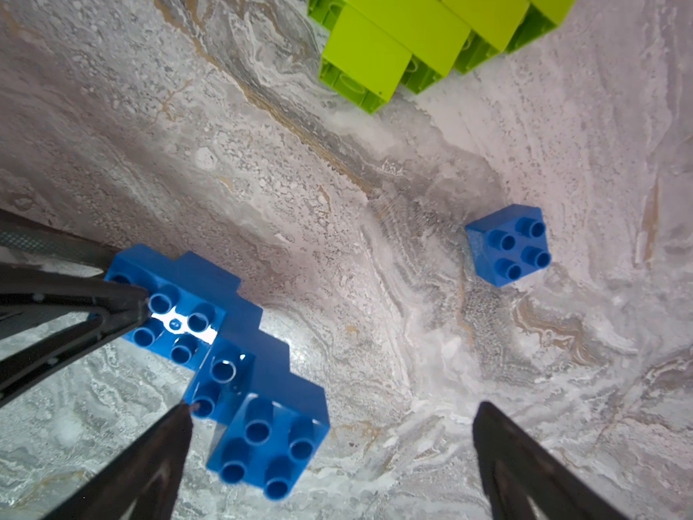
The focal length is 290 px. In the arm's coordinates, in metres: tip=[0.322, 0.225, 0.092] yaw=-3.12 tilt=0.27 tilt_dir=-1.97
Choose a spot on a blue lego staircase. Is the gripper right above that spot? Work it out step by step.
Blue lego staircase: at (254, 360)
Going straight down, the gripper lands at: (327, 404)
Gap right in the image ≈ -0.027 m
Gap up in the image ≈ 0.011 m
Image right, in the arm's axes = (cos(yaw), sin(yaw)) = (cos(-3.12), sin(-3.12)) = (-1.000, -0.022)
Image up, in the arm's axes = (-sin(yaw), cos(yaw)) = (0.022, -1.000)
Move = gap right * image right + gap up * image up = -0.027 * (-1.000, -0.022) + 0.011 * (0.022, -1.000) = (0.027, -0.010) m
Target = tip + move = (0.322, 0.225) + (0.027, -0.010) = (0.349, 0.215) m
Distance to move = sqrt(0.027^2 + (-0.010)^2) = 0.029 m
Lined up (within 0.02 m)? 0.029 >= 0.02, so no
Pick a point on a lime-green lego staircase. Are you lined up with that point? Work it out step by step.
Lime-green lego staircase: at (407, 39)
Going straight down, the gripper lands at: (327, 404)
Gap right in the image ≈ 0.034 m
Gap up in the image ≈ 0.122 m
Image right, in the arm's axes = (cos(yaw), sin(yaw)) = (cos(-3.12), sin(-3.12)) = (-1.000, -0.022)
Image up, in the arm's axes = (-sin(yaw), cos(yaw)) = (0.022, -1.000)
Move = gap right * image right + gap up * image up = 0.034 * (-1.000, -0.022) + 0.122 * (0.022, -1.000) = (-0.031, -0.123) m
Target = tip + move = (0.322, 0.225) + (-0.031, -0.123) = (0.291, 0.102) m
Distance to move = sqrt((-0.031)^2 + (-0.123)^2) = 0.127 m
Lined up (within 0.02 m)? 0.127 >= 0.02, so no
